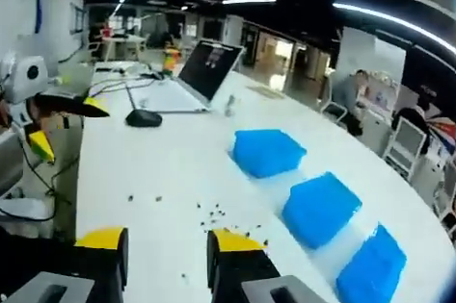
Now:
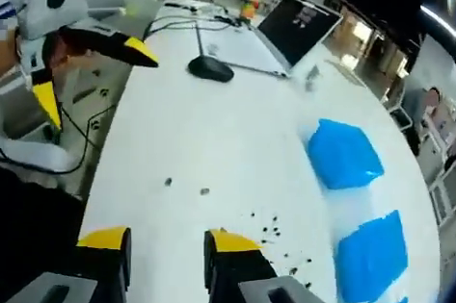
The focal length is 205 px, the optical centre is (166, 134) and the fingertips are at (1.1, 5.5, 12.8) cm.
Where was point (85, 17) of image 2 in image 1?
[50, 86]
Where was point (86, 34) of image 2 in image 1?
[54, 98]
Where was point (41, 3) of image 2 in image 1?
[23, 74]
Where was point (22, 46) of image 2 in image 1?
[10, 108]
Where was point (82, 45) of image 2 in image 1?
[50, 108]
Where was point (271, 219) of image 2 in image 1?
[214, 206]
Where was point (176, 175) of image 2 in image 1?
[136, 191]
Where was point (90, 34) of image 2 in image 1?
[57, 98]
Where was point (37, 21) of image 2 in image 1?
[20, 89]
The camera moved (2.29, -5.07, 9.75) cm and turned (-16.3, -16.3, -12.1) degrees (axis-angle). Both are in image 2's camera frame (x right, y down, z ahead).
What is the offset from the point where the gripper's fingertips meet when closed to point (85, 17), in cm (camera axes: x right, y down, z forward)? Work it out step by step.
Same point in image 1: (50, 86)
Lens distortion: too large to triangulate
Depth by eye ≈ 22.4 cm
Right of the camera ≈ -10.8 cm
Down from the camera ≈ -15.5 cm
From the fingertips = (right, down, depth) - fingertips = (-10.8, -15.5, 22.4) - (1.1, 5.5, 12.8) = (-11.9, -21.0, 9.6) cm
Would the fingertips close on that exact spot? no
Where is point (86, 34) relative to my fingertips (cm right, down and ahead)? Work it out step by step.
Same point in image 1: (54, 98)
Lens distortion: too large to triangulate
Depth by eye ≈ 21.5 cm
Right of the camera ≈ -9.8 cm
Down from the camera ≈ -12.3 cm
From the fingertips = (right, down, depth) - fingertips = (-9.8, -12.3, 21.5) - (1.1, 5.5, 12.8) = (-10.9, -17.8, 8.7) cm
Would the fingertips close on that exact spot? no
